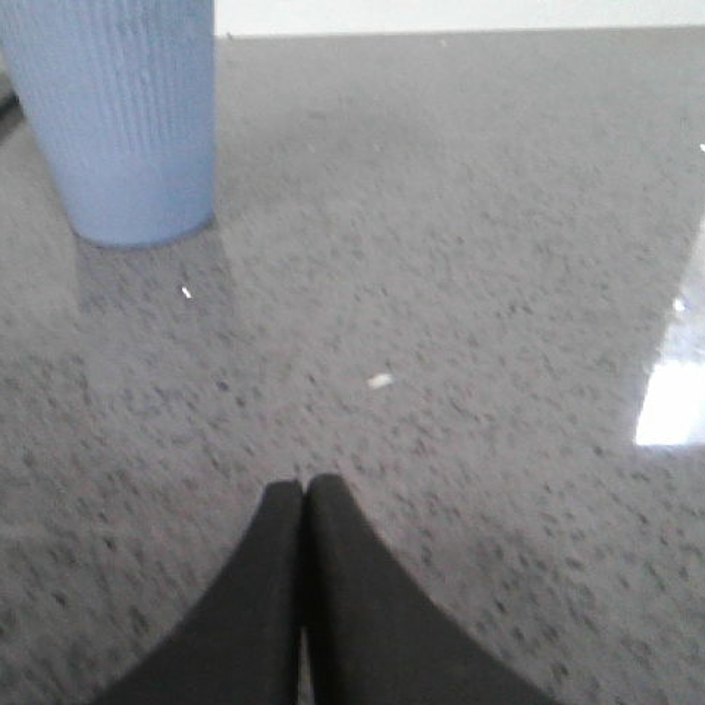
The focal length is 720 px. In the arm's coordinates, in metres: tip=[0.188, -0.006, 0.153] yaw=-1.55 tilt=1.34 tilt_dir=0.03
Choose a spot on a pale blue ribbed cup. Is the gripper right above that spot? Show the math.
Pale blue ribbed cup: at (113, 110)
Spot straight below the gripper: (323, 663)
Gap right in the image ≈ -0.059 m
Gap up in the image ≈ 0.153 m
Image right, in the arm's axes = (cos(yaw), sin(yaw)) = (cos(-1.55), sin(-1.55)) = (0.021, -1.000)
Image up, in the arm's axes = (-sin(yaw), cos(yaw)) = (1.000, 0.021)
Move = gap right × image right + gap up × image up = -0.059 × (0.021, -1.000) + 0.153 × (1.000, 0.021) = (0.152, 0.062) m
Goal = tip + move = (0.188, -0.006) + (0.152, 0.062) = (0.340, 0.056) m
Distance to move = √(0.152² + 0.062²) = 0.164 m
Lined up (within 0.02 m)? 0.164 ≥ 0.02, so no
